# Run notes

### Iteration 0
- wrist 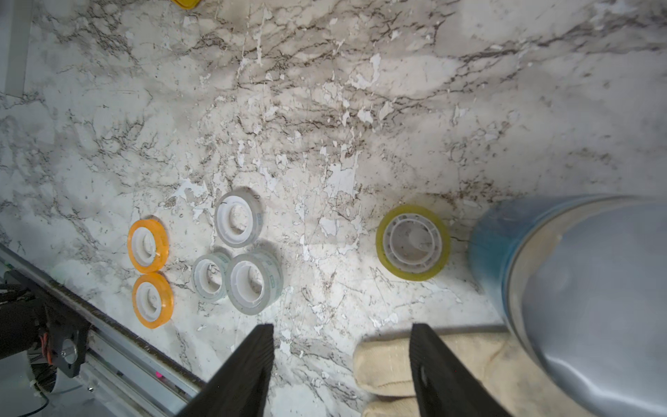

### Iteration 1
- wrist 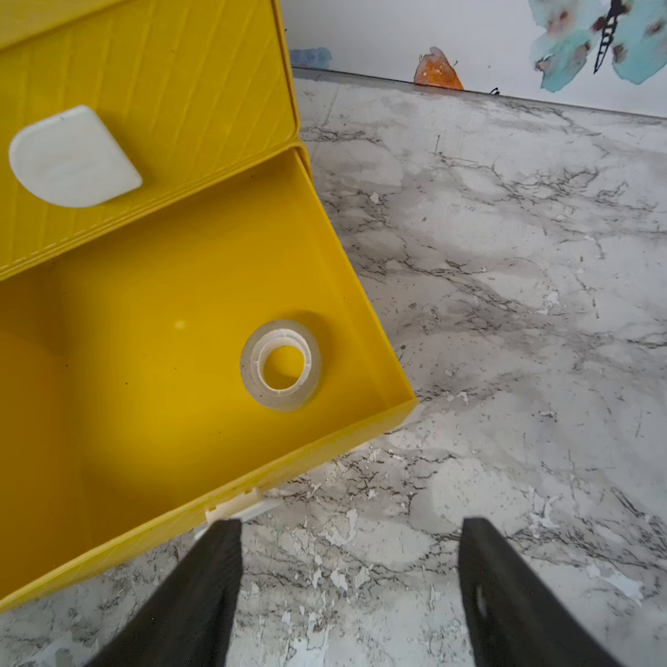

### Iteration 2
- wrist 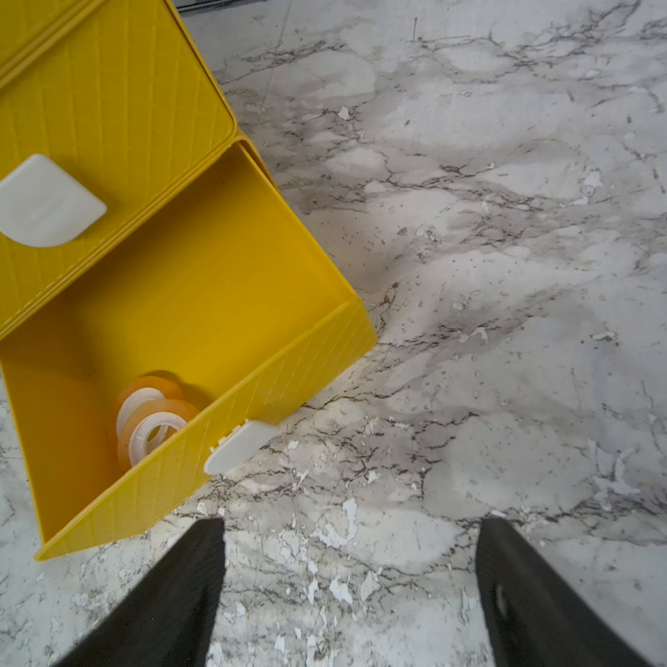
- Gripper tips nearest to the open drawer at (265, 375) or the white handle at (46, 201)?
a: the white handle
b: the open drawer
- b: the open drawer
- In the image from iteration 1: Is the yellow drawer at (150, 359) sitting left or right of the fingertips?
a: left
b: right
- a: left
